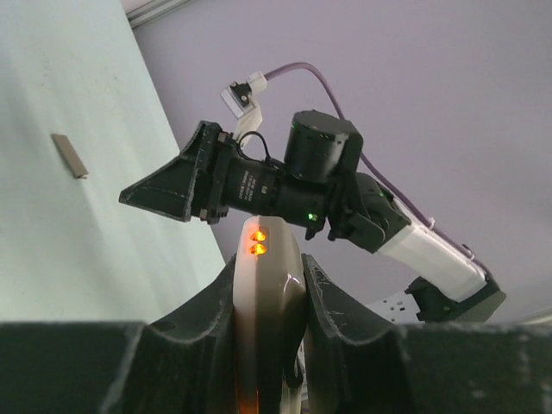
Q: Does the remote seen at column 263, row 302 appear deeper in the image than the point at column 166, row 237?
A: no
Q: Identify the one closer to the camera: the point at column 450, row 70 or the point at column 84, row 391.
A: the point at column 84, row 391
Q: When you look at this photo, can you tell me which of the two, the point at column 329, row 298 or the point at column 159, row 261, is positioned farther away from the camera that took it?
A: the point at column 159, row 261
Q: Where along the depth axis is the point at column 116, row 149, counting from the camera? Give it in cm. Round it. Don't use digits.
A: fifty-two centimetres
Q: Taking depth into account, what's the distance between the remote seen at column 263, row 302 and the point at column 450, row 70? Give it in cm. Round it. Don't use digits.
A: eighty-four centimetres
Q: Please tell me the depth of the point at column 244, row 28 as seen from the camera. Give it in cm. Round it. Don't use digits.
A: eighty centimetres
